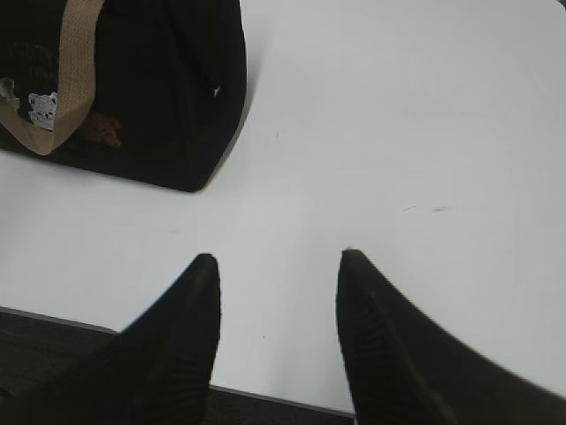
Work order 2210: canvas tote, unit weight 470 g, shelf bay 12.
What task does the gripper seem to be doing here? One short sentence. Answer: It isn't holding anything and may be about to handle the item with the strap, but the exact task isn't clear.
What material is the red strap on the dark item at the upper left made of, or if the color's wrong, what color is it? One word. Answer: Tan
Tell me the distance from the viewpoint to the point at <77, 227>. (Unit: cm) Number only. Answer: 37.9
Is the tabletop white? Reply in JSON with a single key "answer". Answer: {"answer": "yes"}
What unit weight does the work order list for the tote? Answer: 470 g
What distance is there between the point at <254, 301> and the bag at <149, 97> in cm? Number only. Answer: 17.6
